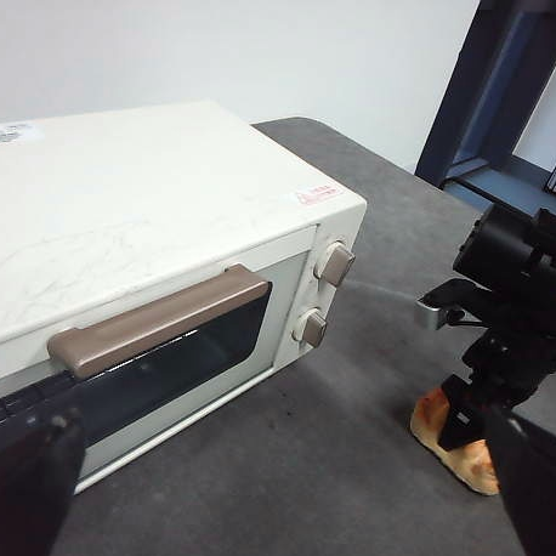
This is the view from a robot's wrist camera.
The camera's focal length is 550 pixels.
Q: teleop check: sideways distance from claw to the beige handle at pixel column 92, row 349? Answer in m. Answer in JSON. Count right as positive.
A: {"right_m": -0.099}
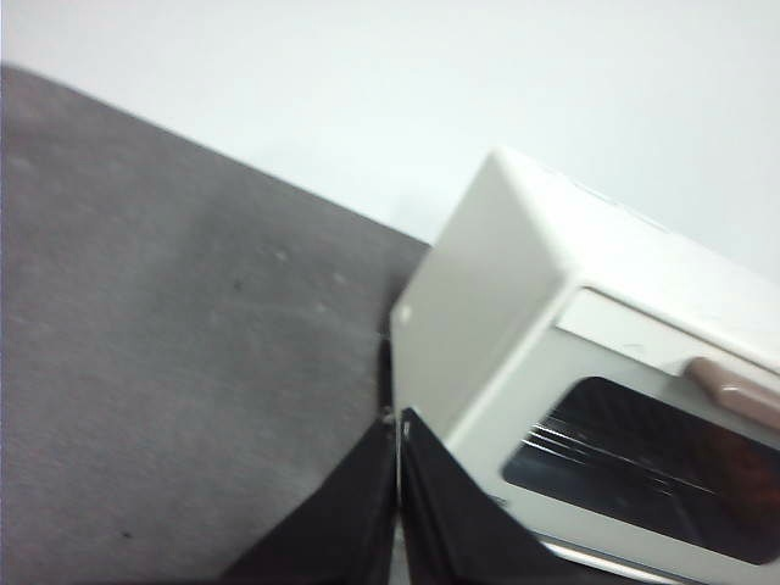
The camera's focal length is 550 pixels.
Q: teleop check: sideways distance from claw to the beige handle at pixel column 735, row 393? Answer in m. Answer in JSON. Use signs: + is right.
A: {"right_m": 0.151}
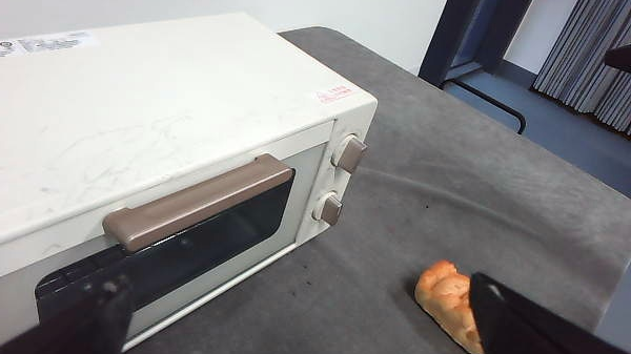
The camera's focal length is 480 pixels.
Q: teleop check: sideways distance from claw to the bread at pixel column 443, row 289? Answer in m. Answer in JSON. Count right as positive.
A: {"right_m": 0.151}
